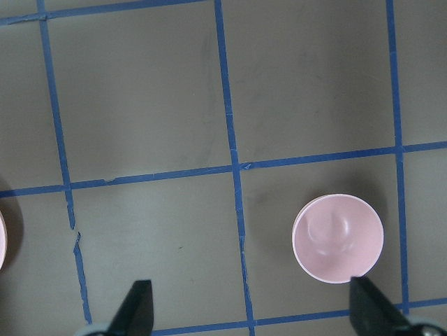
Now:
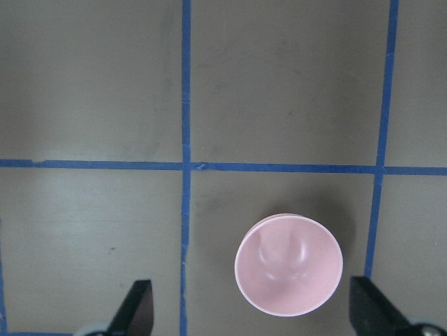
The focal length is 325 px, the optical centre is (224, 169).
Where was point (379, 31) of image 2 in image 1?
[381, 35]
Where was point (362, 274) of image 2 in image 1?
[398, 242]
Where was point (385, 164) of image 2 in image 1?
[403, 144]
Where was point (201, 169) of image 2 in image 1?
[248, 168]
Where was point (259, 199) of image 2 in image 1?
[301, 188]
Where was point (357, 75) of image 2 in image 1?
[369, 73]
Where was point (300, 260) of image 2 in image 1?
[344, 234]
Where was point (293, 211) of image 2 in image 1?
[332, 192]
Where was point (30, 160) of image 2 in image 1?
[102, 180]
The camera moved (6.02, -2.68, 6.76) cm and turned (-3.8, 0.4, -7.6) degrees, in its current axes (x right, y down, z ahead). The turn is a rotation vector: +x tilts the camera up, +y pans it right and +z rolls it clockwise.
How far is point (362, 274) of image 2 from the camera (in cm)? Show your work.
Same point in image 1: (398, 242)
Lens distortion: small
Without the rotation = (398, 242) rotated by (3.8, -0.4, 7.6) degrees = (383, 241)
Parallax in y = 241 - 274 = -33 px
Pixels from centre = 241 - 169 = 72 px
Depth = (focal length * move down - pixels from centre * move ahead) / parallax = (325 * (-2.68) - 72 * 6.76) / (-33) = (-871 - 486.72) / (-33) = -1357.72 / (-33) = 41.1 cm
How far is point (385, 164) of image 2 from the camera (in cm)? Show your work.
Same point in image 1: (403, 144)
Lens distortion: small
Without the rotation = (403, 144) rotated by (3.8, -0.4, 7.6) degrees = (404, 146)
Parallax in x = 404 - 385 = 19 px
Pixels from centre = 404 - 224 = 180 px
Depth = (focal length * move right - pixels from centre * move ahead) / parallax = (325 * 6.02 - 180 * 6.76) / 19 = (1956.5 - 1216.8) / 19 = 739.7 / 19 = 38.9 cm
